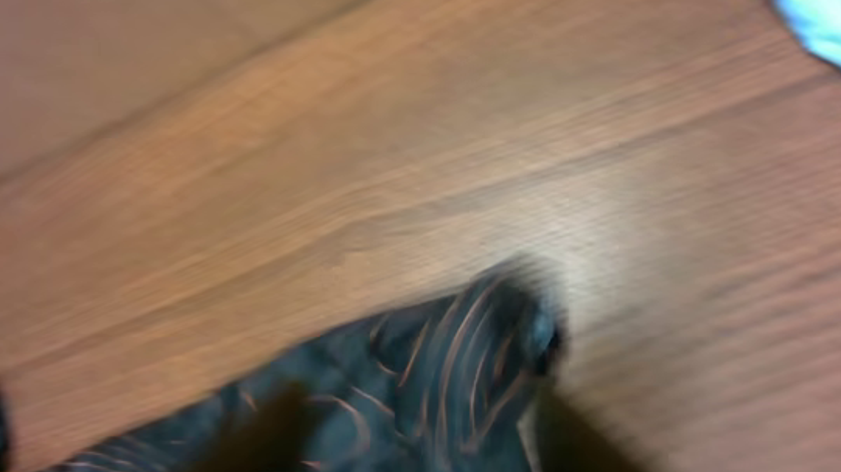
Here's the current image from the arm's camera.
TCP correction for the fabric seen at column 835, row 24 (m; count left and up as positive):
-0.22, +0.05
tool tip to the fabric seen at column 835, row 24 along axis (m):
0.21
